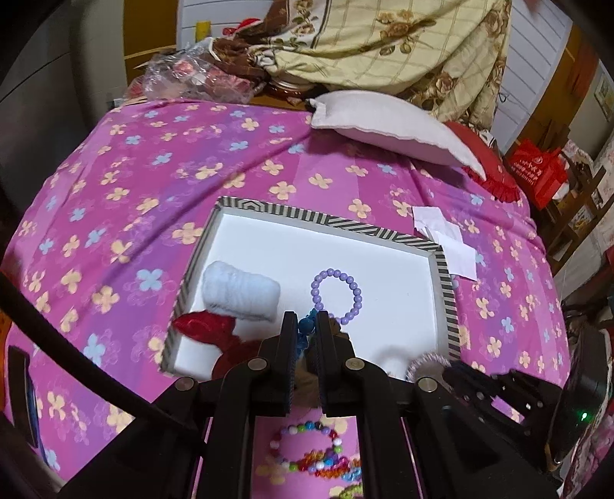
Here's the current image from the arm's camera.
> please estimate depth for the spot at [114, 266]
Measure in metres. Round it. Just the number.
0.23
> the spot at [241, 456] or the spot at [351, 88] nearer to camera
spot at [241, 456]
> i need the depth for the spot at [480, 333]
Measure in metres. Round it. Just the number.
0.30
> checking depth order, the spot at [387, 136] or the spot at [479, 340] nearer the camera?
spot at [479, 340]
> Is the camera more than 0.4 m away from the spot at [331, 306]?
no
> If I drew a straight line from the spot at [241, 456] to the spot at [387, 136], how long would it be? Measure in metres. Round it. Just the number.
0.47
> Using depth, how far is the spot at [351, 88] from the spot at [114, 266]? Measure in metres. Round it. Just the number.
0.75
